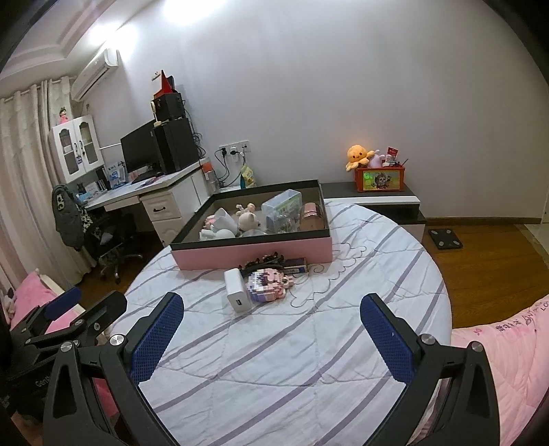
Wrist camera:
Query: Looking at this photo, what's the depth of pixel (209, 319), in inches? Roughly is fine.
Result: 11 inches
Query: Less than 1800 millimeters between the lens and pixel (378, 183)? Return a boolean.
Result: true
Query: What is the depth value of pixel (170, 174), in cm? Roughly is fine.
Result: 134 centimeters
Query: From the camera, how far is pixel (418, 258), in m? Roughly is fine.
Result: 0.28 meters
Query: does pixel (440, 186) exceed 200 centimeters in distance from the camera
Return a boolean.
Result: false
